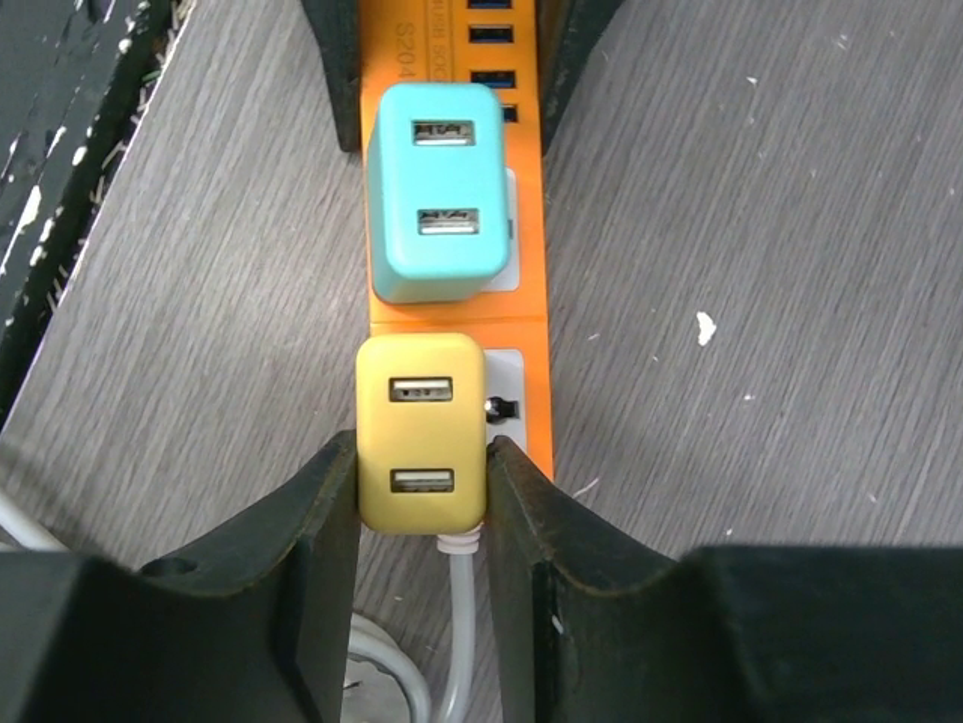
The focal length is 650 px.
> Actual length of the yellow plug at <420, 369>, please. Roughly is fine.
40 mm
> Any idea how wide the yellow plug at <420, 369> is? Roughly is fine.
26 mm
> For my depth test, please say which of the teal plug at <438, 176> and the orange power strip at <420, 48> is the farther object.
the orange power strip
> What's the camera's distance to the yellow plug at <420, 369>? Roughly is fine.
129 mm
